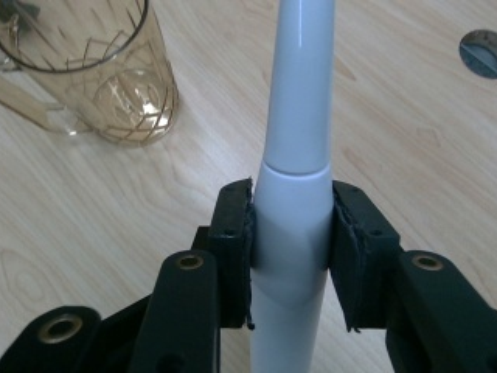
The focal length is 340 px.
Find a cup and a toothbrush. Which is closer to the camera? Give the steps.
Cup: pixel (83, 45), depth ≈ 22.8 cm
Toothbrush: pixel (294, 202), depth ≈ 8.3 cm
Compare the depths: 8.3 < 22.8
Closer to the camera: toothbrush
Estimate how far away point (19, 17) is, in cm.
18.3
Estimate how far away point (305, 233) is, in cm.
8.6
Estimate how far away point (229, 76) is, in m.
0.27
